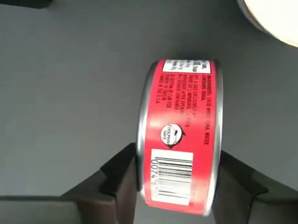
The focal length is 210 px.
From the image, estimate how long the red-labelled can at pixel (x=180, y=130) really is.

6.8 cm

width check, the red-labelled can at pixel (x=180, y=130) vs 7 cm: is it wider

nope

